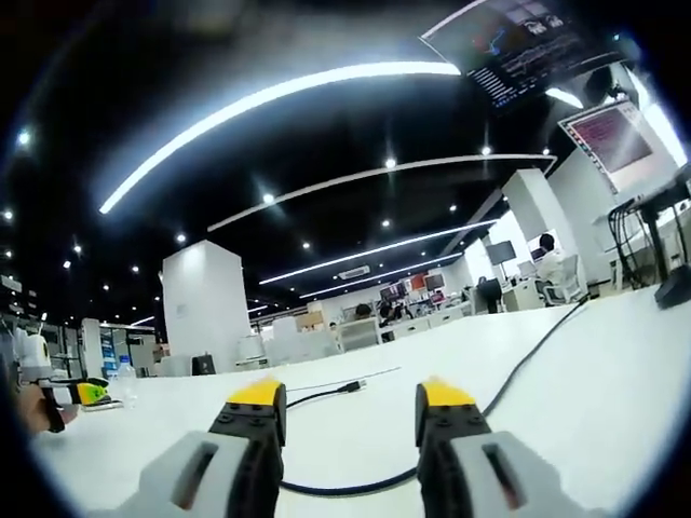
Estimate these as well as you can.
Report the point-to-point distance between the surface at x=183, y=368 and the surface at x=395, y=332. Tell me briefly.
Estimated: 2.02 m.
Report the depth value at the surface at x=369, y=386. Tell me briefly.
Estimated at 0.39 m.
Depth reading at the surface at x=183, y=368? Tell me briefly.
The camera is 1.24 m from the surface at x=183, y=368.
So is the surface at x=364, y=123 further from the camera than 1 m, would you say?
Yes.
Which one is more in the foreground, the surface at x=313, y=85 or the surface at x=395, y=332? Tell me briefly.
Closer: the surface at x=313, y=85
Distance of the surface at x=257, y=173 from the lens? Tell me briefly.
About 2.46 m from the camera.
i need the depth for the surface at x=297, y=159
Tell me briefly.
Close to 2.46 m.
